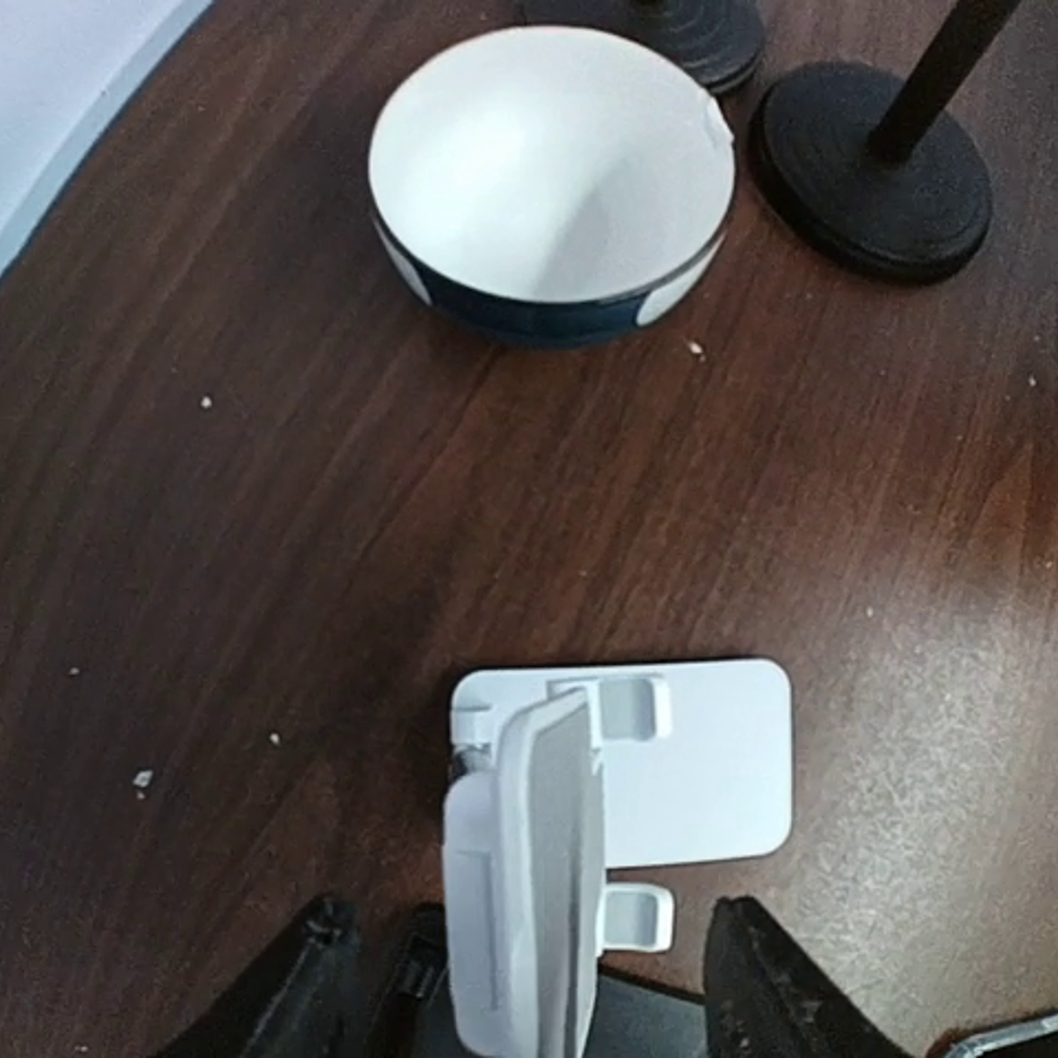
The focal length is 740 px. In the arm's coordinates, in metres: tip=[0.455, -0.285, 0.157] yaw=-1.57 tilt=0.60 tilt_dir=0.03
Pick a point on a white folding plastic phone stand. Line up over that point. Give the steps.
White folding plastic phone stand: at (627, 765)
Going straight down, the gripper lands at: (534, 936)
Offset right in the picture ≈ 0.027 m
Offset up in the picture ≈ 0.008 m
Picture right, in the arm's axes = (cos(yaw), sin(yaw)) = (cos(-1.57), sin(-1.57)) = (0.001, -1.000)
Picture up, in the arm's axes = (-sin(yaw), cos(yaw)) = (1.000, 0.001)
Move = offset right × picture right + offset up × picture up = 0.027 × (0.001, -1.000) + 0.008 × (1.000, 0.001) = (0.008, -0.027) m
Target = tip + move = (0.455, -0.285) + (0.008, -0.027) = (0.463, -0.312) m
Distance to move = √(0.008² + (-0.027)²) = 0.028 m
Lined up already (within 0.02 m)? 0.028 ≥ 0.02, so no
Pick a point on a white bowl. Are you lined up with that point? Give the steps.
White bowl: at (554, 170)
Going straight down, the gripper lands at: (534, 936)
Offset right in the picture ≈ 0.003 m
Offset up in the picture ≈ 0.192 m
Picture right, in the arm's axes = (cos(yaw), sin(yaw)) = (cos(-1.57), sin(-1.57)) = (0.001, -1.000)
Picture up, in the arm's axes = (-sin(yaw), cos(yaw)) = (1.000, 0.001)
Move = offset right × picture right + offset up × picture up = 0.003 × (0.001, -1.000) + 0.192 × (1.000, 0.001) = (0.192, -0.003) m
Target = tip + move = (0.455, -0.285) + (0.192, -0.003) = (0.647, -0.288) m
Distance to move = √(0.192² + (-0.003)²) = 0.192 m
Lined up (within 0.02 m)? 0.192 ≥ 0.02, so no
